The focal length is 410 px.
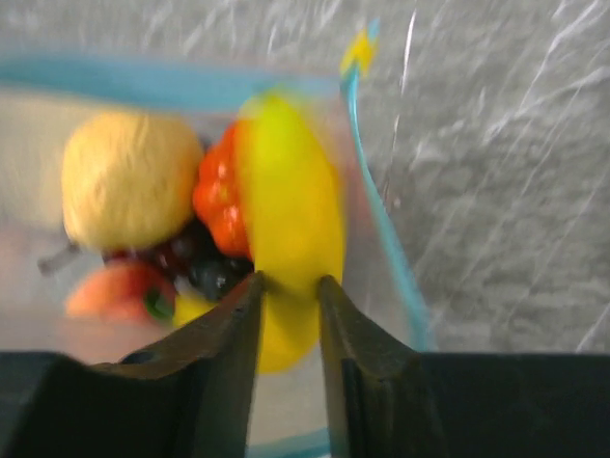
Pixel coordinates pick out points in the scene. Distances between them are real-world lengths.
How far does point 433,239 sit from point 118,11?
356 millimetres

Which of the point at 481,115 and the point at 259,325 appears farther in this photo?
the point at 481,115

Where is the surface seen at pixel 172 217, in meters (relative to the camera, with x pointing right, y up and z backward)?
(-0.070, 0.006, -0.216)

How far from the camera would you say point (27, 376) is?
0.108ft

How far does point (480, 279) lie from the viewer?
0.862 feet

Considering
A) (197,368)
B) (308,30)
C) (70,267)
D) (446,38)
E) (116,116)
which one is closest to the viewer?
(197,368)

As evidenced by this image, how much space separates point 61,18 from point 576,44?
0.456 meters

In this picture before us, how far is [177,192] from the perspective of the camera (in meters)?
0.214

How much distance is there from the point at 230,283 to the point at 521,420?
0.655 feet

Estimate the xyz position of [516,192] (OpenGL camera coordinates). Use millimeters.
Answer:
(135, 23, -259)

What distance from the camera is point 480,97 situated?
0.889 ft

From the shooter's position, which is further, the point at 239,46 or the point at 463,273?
the point at 239,46

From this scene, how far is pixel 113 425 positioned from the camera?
3.2cm

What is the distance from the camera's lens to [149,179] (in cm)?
20.3

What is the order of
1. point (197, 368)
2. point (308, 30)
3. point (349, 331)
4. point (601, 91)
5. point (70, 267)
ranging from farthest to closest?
point (70, 267) > point (308, 30) > point (601, 91) > point (349, 331) > point (197, 368)

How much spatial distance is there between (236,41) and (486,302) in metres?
0.279

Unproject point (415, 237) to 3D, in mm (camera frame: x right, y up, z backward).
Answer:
(75, -6, -278)

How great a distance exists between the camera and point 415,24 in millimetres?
290

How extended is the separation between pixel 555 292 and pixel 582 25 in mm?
167

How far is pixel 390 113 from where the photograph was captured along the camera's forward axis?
29.1 centimetres

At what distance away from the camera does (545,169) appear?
0.836 feet

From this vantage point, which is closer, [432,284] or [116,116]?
[116,116]

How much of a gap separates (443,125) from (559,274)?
12.0cm
